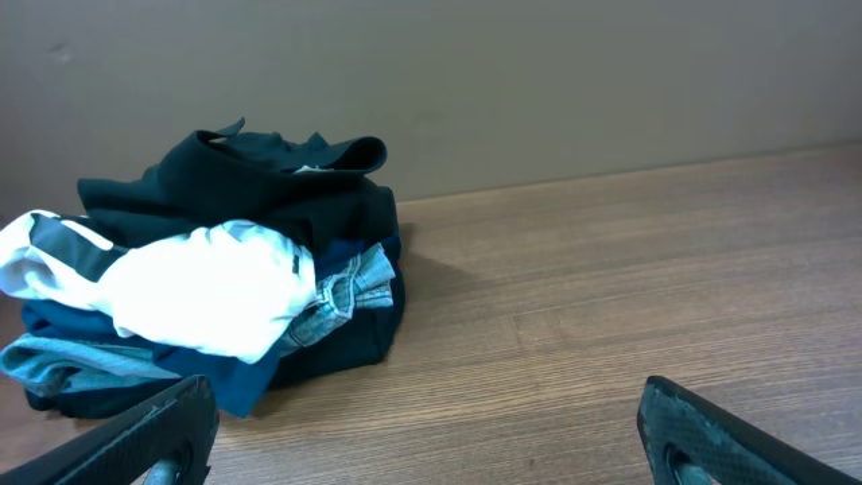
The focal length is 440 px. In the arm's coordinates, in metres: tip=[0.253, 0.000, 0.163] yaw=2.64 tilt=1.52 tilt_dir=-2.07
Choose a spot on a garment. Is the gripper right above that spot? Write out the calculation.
Garment: at (58, 365)
Spot straight below the gripper: below the image
Error right in the image ≈ -0.278 m
Error up in the image ≈ 0.161 m
Image right, in the arm's axes = (cos(yaw), sin(yaw)) = (cos(2.64), sin(2.64)) = (-0.877, 0.481)
Image up, in the arm's axes = (-sin(yaw), cos(yaw)) = (-0.481, -0.877)
Move = error right · image right + error up · image up = -0.278 · (-0.877, 0.481) + 0.161 · (-0.481, -0.877) = (0.166, -0.275) m
Goal = tip + move = (0.253, 0.000) + (0.166, -0.275) = (0.419, -0.275) m
Distance to move = √(0.166² + (-0.275)²) = 0.321 m
Lined up (within 0.02 m)? 0.321 ≥ 0.02, so no
